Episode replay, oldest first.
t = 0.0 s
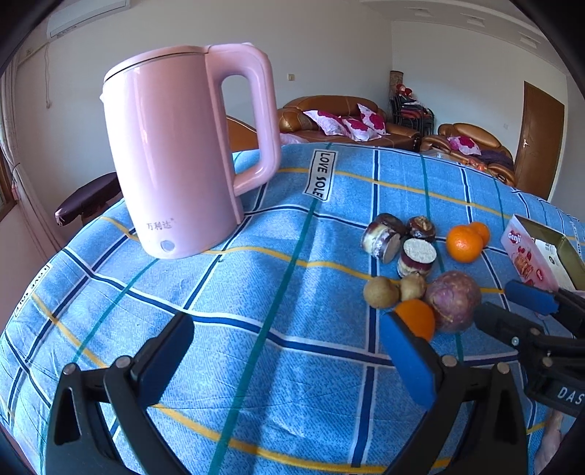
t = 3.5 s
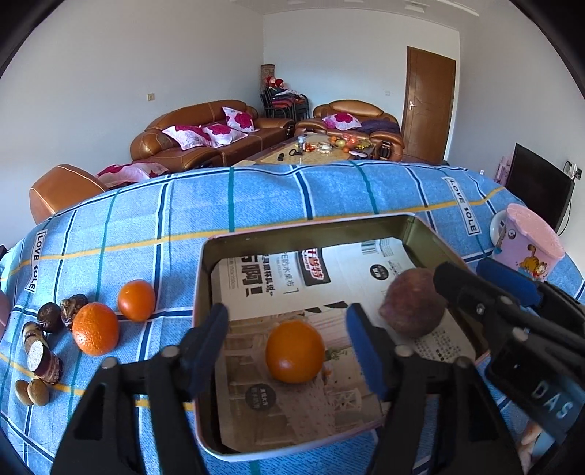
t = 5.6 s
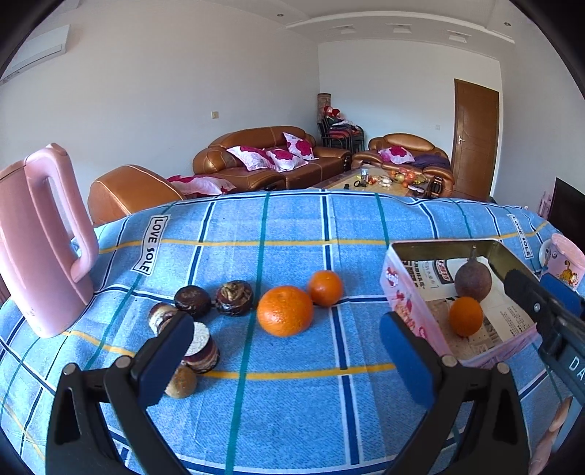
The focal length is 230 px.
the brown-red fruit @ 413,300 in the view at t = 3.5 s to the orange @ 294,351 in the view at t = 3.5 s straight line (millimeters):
86
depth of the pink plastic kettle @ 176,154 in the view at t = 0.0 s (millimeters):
171
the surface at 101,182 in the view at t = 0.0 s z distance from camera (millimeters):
1124
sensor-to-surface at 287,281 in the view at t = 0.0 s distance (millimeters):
186
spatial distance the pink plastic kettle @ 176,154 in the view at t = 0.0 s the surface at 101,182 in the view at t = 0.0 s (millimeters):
1586
